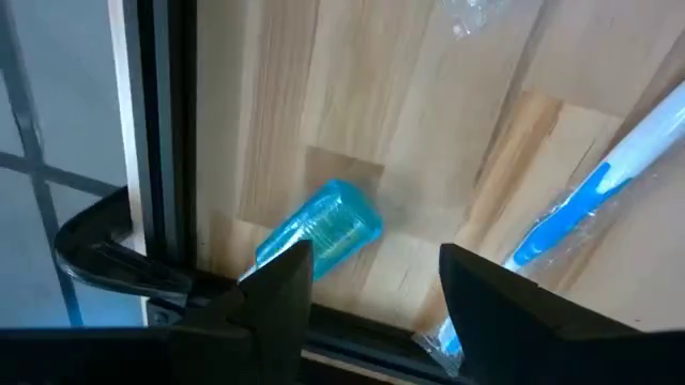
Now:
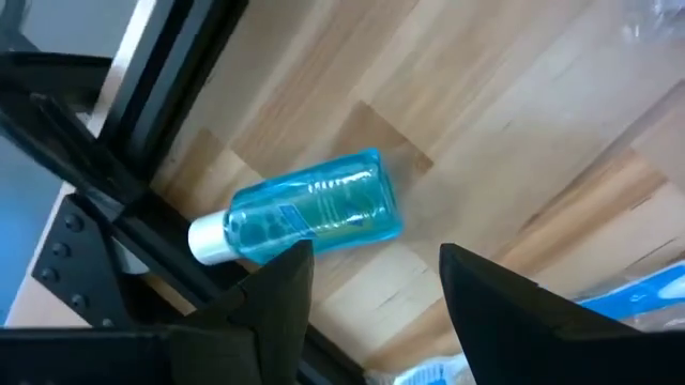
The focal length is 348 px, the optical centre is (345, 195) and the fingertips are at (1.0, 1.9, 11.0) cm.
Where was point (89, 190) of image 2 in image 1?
[159, 294]
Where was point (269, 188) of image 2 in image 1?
[277, 237]
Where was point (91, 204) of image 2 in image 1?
[165, 301]
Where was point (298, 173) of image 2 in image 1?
[292, 217]
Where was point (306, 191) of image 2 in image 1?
[300, 232]
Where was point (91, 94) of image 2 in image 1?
[126, 221]
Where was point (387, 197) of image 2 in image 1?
[358, 213]
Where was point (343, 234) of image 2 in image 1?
[343, 248]
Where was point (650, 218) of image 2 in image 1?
[565, 136]
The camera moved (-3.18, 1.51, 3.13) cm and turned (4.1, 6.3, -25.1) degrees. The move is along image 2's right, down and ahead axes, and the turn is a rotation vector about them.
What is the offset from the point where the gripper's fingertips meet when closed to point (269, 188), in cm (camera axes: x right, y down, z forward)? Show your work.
Same point in image 1: (277, 237)
Lens distortion: small
Corrected for the turn = (277, 237) rotated by (-4.1, -6.3, 25.1) degrees = (219, 221)
Parallax in x = 219 - 269 = -50 px
Pixels from centre = 219 - 345 = -126 px
Depth = (focal length × move right - pixels from centre × move ahead) / parallax = (348 × (-3.18) - (-126) × 3.13) / (-50) = (-1106.64 - (-394.38)) / (-50) = -712.26 / (-50) = 14.2 cm
Right of the camera = (x - centre x) × depth / focal length = (269 - 345) × 14.2 / 348 = -3.1 cm
Down from the camera = (y - centre y) × depth / focal length = (188 - 195) × 14.2 / 348 = -0.3 cm
From the fingertips = (right, down, depth) - fingertips = (-3.1, -0.3, 14.2) - (1.0, 1.9, 11.0) = (-4.1, -2.2, 3.2) cm
Would closing now pinch that exact spot? no
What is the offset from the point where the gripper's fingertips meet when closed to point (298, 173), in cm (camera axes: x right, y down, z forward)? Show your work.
Same point in image 1: (292, 217)
Lens distortion: small
Corrected for the turn = (292, 217) rotated by (-4.1, -6.3, 25.1) degrees = (243, 208)
Parallax in x = 243 - 298 = -55 px
Pixels from centre = 243 - 345 = -102 px
Depth = (focal length × move right - pixels from centre × move ahead) / parallax = (348 × (-3.18) - (-102) × 3.13) / (-55) = (-1106.64 - (-319.26)) / (-55) = -787.38 / (-55) = 14.3 cm
Right of the camera = (x - centre x) × depth / focal length = (298 - 345) × 14.3 / 348 = -1.9 cm
Down from the camera = (y - centre y) × depth / focal length = (173 - 195) × 14.3 / 348 = -0.9 cm
From the fingertips = (right, down, depth) - fingertips = (-1.9, -0.9, 14.3) - (1.0, 1.9, 11.0) = (-2.9, -2.8, 3.3) cm
Would closing now pinch that exact spot? no
